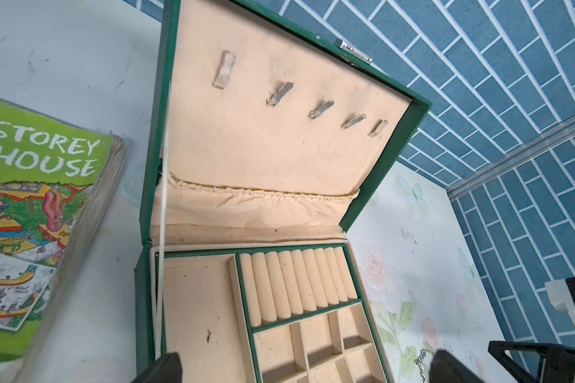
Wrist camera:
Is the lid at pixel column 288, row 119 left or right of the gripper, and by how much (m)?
0.013 m left.
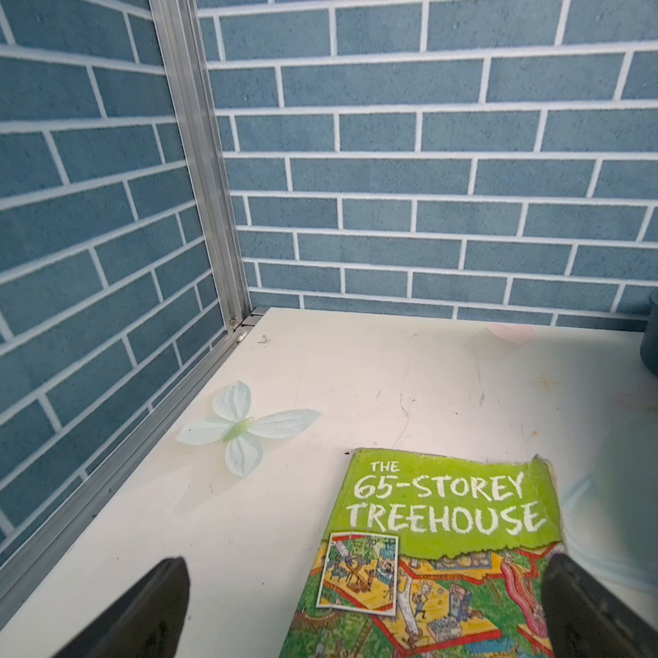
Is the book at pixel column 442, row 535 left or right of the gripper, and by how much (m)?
0.044 m right.
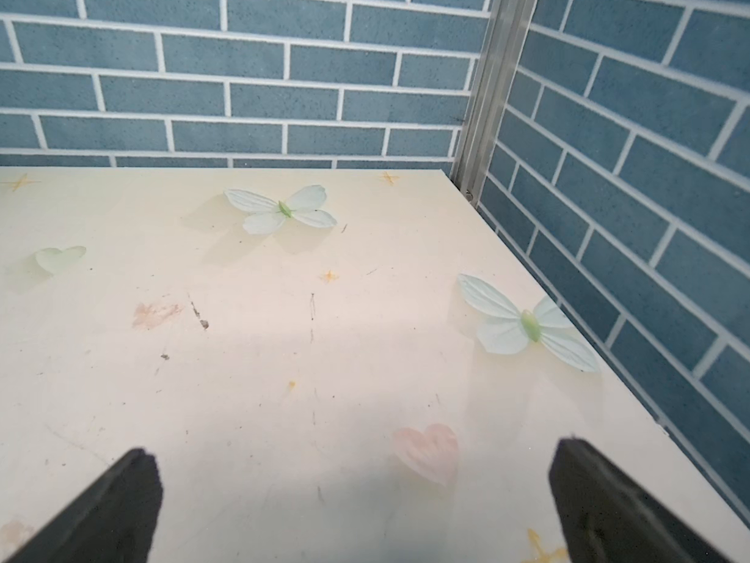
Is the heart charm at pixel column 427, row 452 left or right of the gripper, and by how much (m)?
0.044 m right.
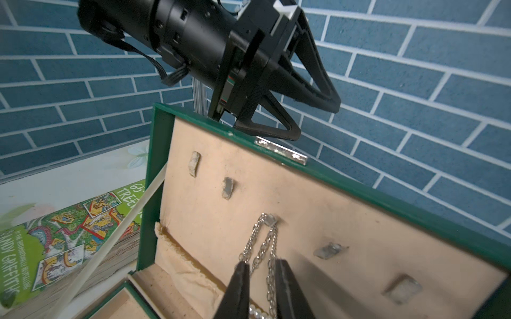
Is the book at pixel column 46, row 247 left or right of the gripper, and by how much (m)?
0.260 m left.
